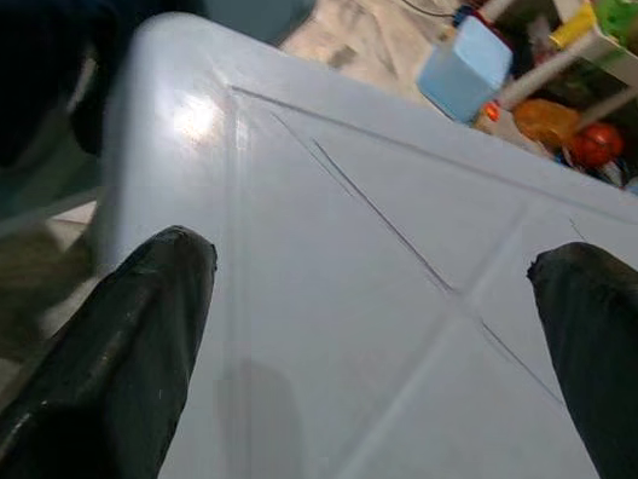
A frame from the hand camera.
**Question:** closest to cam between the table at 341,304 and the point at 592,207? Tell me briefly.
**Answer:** It looks like the table at 341,304 is nearer.

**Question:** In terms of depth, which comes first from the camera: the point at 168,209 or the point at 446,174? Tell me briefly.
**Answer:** The closer one is the point at 168,209.

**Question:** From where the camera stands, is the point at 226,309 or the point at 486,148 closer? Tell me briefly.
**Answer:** It looks like the point at 226,309 is nearer.

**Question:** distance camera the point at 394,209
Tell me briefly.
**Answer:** The depth is 19.8 cm.

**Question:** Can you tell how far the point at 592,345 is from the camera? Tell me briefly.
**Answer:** The depth is 8.0 cm.

